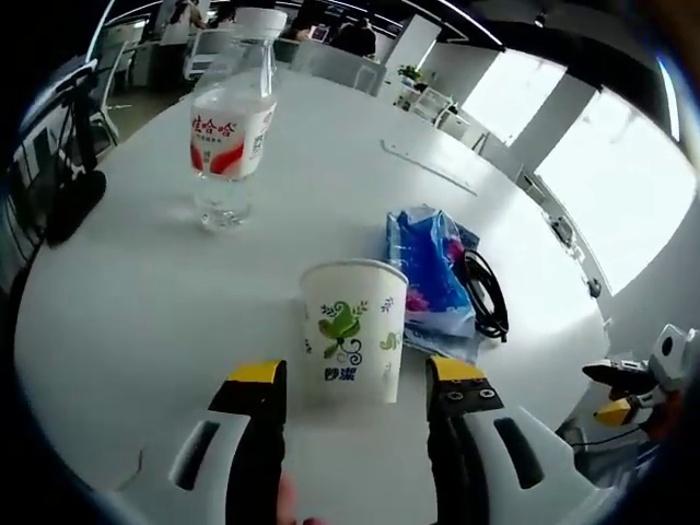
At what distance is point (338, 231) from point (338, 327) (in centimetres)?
14.1

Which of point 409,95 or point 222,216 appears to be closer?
point 222,216

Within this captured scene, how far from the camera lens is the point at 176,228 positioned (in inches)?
6.12

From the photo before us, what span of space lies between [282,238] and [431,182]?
338 millimetres

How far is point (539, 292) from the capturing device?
0.388 metres

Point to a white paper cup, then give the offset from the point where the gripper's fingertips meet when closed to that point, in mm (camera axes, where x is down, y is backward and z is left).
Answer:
[352,328], offset (-19, 18, -1)

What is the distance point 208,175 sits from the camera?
0.414ft

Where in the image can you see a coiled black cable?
(487, 295)

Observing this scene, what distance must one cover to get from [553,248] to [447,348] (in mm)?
969

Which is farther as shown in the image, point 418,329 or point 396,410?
point 418,329

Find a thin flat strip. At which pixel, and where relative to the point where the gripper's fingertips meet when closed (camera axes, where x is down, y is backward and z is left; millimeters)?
(427,166), offset (-260, -344, -158)

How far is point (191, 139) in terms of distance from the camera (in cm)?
10.8

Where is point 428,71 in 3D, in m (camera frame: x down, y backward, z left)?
(-4.514, -3.945, -1.698)

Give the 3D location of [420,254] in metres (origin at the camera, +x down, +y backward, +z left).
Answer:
(-0.006, -0.214, -0.060)

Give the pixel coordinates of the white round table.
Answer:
(142,317)

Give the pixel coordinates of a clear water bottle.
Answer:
(232, 131)

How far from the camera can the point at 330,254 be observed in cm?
21.1

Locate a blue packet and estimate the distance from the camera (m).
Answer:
[429, 268], 0.203 m

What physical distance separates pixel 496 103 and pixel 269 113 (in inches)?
164.48

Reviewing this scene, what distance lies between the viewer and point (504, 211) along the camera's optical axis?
1.899 feet

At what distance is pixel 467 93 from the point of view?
10.207 feet

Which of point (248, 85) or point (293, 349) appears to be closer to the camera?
point (248, 85)

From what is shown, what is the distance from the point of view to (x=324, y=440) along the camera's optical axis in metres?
0.117
